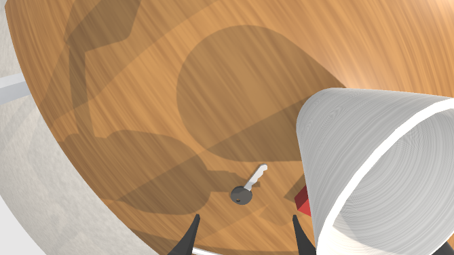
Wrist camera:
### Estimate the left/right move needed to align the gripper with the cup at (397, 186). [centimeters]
Approximately 10.1 centimeters right.

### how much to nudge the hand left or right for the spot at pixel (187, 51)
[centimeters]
My estimate is 4.3 centimeters left.

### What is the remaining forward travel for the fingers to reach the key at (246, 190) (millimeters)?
Approx. 38 millimeters.

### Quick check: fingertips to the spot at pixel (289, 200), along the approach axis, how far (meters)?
0.040 meters or so.

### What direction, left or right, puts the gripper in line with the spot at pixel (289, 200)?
I'm going with right.

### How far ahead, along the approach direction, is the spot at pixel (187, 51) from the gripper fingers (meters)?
About 0.046 meters along the axis.

